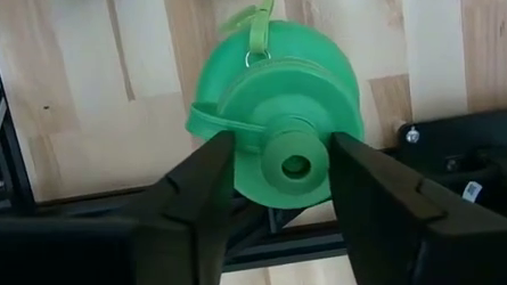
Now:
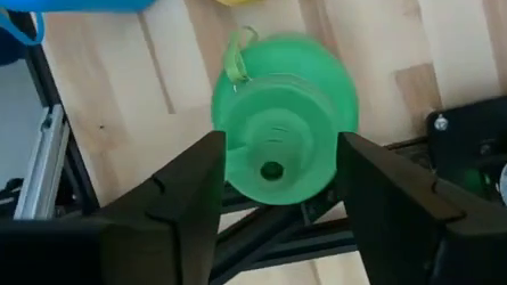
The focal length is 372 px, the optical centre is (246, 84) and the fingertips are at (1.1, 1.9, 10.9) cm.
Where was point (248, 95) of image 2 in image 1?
[265, 74]
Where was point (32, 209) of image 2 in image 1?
out of view
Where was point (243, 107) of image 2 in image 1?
[256, 87]
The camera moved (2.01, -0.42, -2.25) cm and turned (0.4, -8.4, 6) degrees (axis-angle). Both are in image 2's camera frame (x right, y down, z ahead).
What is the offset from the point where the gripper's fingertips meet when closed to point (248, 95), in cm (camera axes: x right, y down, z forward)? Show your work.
Same point in image 1: (265, 74)
Lens distortion: small
Without the rotation = (265, 74) rotated by (-0.4, 8.4, -6) degrees = (319, 72)
Shift in x = 319 - 248 = 71 px
Pixels from centre = 319 - 246 = 73 px
Depth = (focal length * move right - pixels from centre * move ahead) / shift = (372 * 2.01 - 73 * (-2.25)) / 71 = (747.72 - (-164.25)) / 71 = 911.97 / 71 = 12.8 cm
Right of the camera = (x - centre x) * depth / focal length = (248 - 246) * 12.8 / 372 = 0.1 cm
Down from the camera = (y - centre y) * depth / focal length = (95 - 84) * 12.8 / 372 = 0.4 cm
From the fingertips = (right, down, depth) - fingertips = (0.1, 0.4, 12.8) - (1.1, 1.9, 10.9) = (-1.0, -1.5, 1.9) cm
If I closed now, would that point be between the fingertips? no
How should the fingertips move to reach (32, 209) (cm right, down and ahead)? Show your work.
Same point in image 1: out of view, so can't triangulate
Depth: about 29.0 cm
Right of the camera: about -16.9 cm
Down from the camera: about 9.9 cm
From the fingertips = (right, down, depth) - fingertips = (-16.9, 9.9, 29.0) - (1.1, 1.9, 10.9) = (-18.0, 8.0, 18.1) cm
If I closed now, would that point be between the fingertips? no
